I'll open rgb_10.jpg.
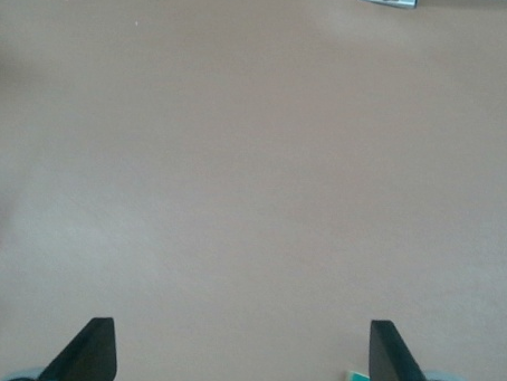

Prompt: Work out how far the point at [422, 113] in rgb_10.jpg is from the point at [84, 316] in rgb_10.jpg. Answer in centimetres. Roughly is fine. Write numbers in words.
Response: forty-eight centimetres

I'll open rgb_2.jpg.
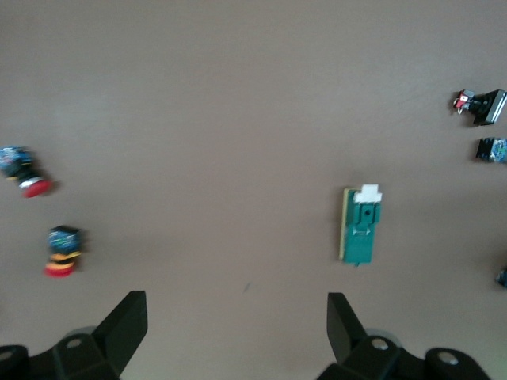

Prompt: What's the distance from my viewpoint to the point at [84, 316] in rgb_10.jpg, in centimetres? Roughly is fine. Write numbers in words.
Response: fifty-one centimetres

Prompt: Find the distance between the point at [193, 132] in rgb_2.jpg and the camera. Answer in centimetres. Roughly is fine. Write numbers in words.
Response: forty-eight centimetres

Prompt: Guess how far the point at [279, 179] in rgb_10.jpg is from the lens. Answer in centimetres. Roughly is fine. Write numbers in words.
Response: fifty-three centimetres

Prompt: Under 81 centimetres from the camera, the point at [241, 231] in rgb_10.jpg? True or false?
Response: true

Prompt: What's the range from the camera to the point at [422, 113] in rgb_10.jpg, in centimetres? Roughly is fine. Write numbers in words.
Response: fifty-four centimetres

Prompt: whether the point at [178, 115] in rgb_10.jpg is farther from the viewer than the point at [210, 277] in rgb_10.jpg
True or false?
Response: true

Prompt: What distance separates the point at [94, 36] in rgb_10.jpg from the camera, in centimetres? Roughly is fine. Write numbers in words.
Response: sixty-six centimetres

